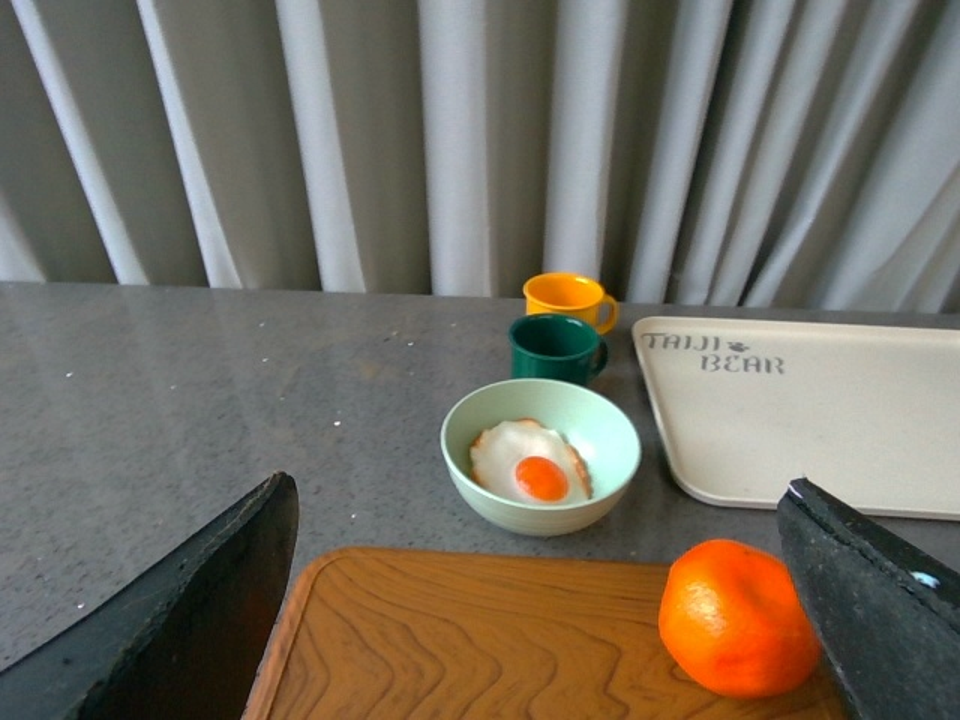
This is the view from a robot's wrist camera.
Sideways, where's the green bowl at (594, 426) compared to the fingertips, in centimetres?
I'd say 7.7 centimetres right.
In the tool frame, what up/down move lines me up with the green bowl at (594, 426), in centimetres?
For the arm to point straight at the green bowl at (594, 426), its up/down shift in gripper coordinates is 18.8 centimetres down.
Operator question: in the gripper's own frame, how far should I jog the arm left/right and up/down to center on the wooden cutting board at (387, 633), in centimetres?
Move the gripper 5.8 centimetres left and 21.6 centimetres down.
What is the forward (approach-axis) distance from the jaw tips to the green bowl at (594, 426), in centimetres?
28.2 centimetres in the pointing direction.
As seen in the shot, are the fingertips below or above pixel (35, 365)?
The fingertips appear below pixel (35, 365) in the shot.
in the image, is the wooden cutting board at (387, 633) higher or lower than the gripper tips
In the image, the wooden cutting board at (387, 633) appears lower than the gripper tips.
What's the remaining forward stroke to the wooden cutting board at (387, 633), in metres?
Approximately 0.130 metres.
